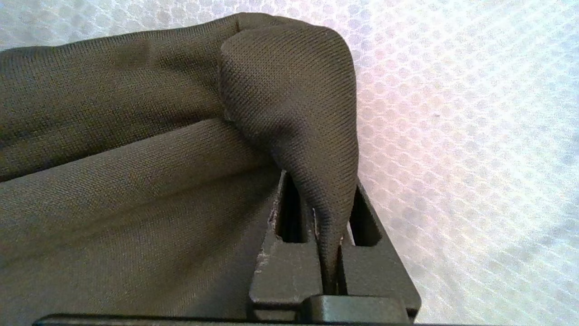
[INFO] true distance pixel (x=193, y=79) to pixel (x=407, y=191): 11 centimetres.
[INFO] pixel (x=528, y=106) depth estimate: 15 centimetres.
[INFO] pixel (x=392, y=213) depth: 14 centimetres.
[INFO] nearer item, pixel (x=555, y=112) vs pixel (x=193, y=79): Pixel (x=193, y=79).
